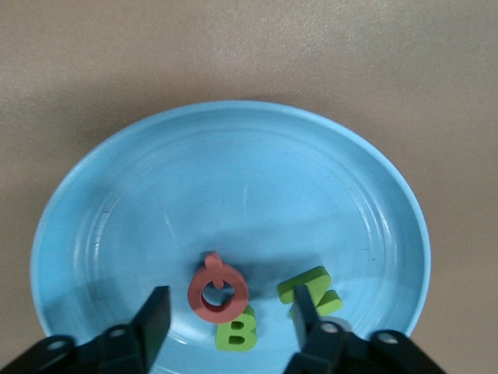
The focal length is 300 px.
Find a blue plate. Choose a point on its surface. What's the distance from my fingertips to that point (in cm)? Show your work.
Where the fingertips would meet: at (230, 298), depth ≈ 16.4 cm
Blue plate: at (267, 185), depth ≈ 15.4 cm
Ahead = object depth - fingertip depth = 15.4 - 16.4 = -1.0 cm
Right of the fingertips ≈ 1.9 cm
Down from the fingertips ≈ -6.1 cm
Distance = √(ahead² + right² + down²) = √((-1.0)² + 1.9² + (-6.1)²) = 6.5 cm
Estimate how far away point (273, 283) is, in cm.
17.5
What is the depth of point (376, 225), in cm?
16.1
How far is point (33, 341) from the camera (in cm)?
18.5
